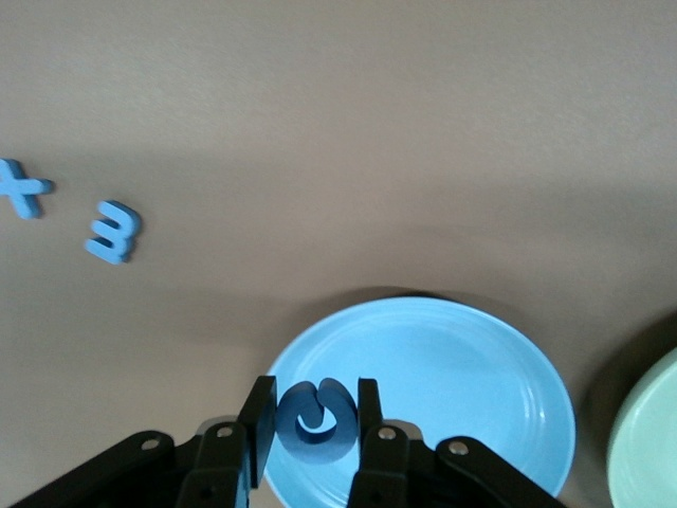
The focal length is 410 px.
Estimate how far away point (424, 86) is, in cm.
22.3
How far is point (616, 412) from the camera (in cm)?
26.5
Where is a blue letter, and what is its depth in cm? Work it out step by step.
Location: (116, 232)
Opposite edges: (92, 224), (132, 239)
Apparent span = √((132 - 92)² + (239 - 224)²) = 43 px
Real span ≈ 2.6 cm
Distance = focal length · real span / apparent span = 410 · 2.6 / 43 = 24.8 cm
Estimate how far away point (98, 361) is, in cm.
29.0
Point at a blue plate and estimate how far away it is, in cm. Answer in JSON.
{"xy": [457, 373], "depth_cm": 26.0}
